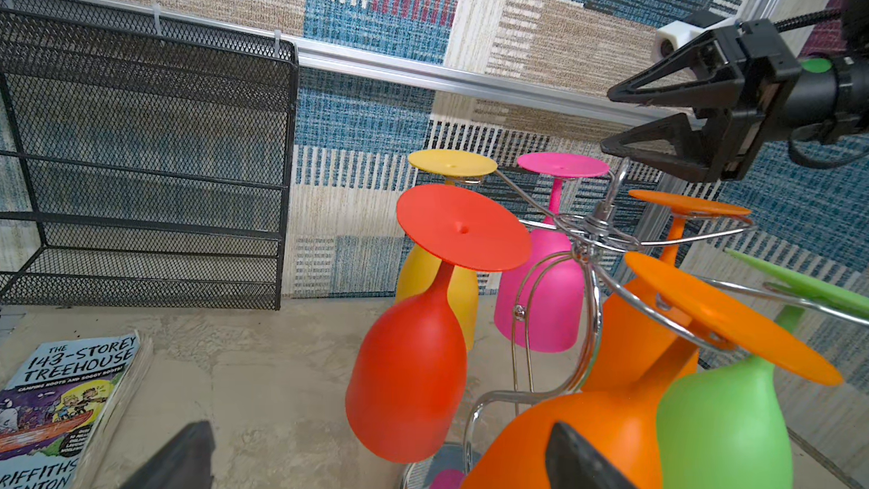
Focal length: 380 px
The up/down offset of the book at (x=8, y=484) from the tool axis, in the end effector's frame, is 23.6 cm down.
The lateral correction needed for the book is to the left.
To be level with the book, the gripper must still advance 12.9 cm.
